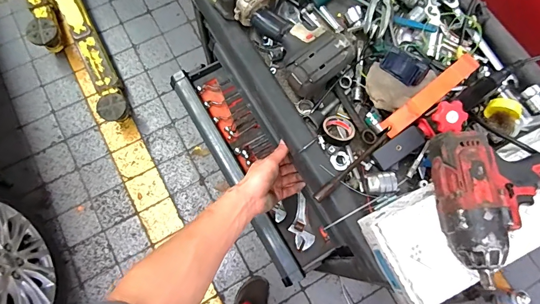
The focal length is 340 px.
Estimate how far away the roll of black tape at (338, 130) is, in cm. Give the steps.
Endpoints: (322, 130), (355, 130)
True size ≈ 5.7 cm
Size in the image = 355 - 322 = 33 px
Distance = focal length · true size / size in the image = 340 · 5.7 / 33 = 58.7 cm
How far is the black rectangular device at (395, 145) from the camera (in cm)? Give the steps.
Endpoints: (376, 164), (421, 131)
True size ≈ 9.1 cm
Size in the image = √((421 - 376)² + (164 - 131)²) = 56 px
Distance = focal length · true size / size in the image = 340 · 9.1 / 56 = 55.2 cm
